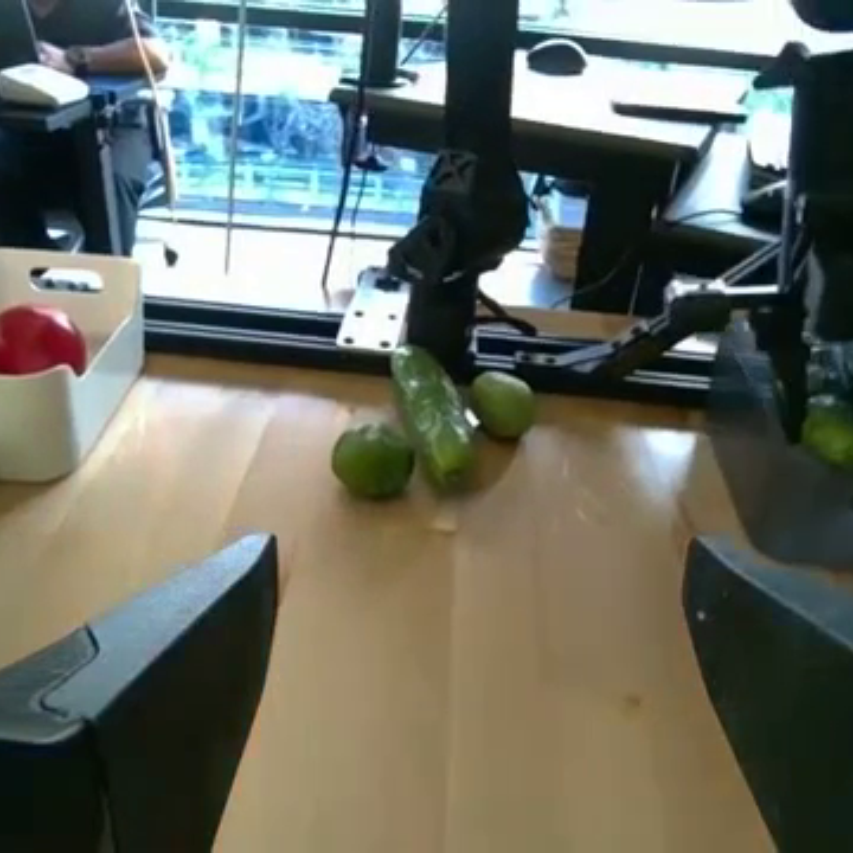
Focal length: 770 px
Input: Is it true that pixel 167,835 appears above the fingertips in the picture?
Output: no
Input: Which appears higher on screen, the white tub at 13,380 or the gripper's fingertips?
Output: the white tub at 13,380
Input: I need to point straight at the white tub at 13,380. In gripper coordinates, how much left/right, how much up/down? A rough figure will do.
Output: left 247mm, then down 66mm
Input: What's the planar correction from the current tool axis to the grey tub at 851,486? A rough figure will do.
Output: right 241mm, then down 125mm
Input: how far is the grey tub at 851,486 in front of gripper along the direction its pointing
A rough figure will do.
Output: around 312mm
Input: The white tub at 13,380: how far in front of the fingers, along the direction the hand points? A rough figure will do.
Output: around 329mm
